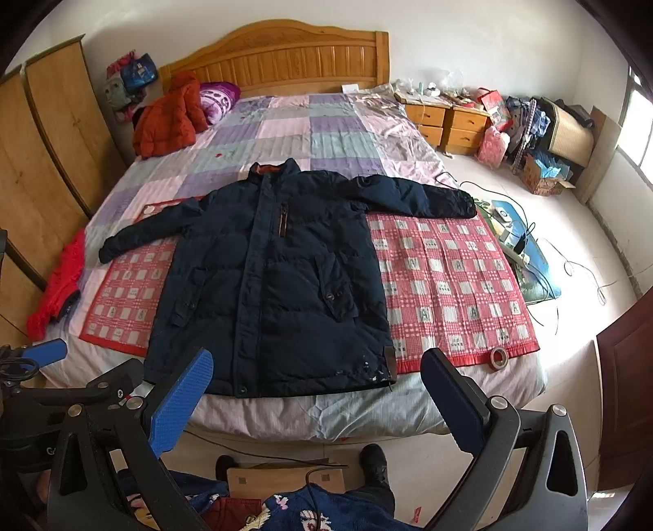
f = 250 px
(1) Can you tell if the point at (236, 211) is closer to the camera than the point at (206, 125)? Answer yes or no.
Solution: yes
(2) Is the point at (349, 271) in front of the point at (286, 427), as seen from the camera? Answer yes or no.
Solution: no
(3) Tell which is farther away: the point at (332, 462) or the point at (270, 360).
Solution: the point at (332, 462)
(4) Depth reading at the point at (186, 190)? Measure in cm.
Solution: 103.5 cm
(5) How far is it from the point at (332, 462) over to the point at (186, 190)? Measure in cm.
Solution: 134.5 cm
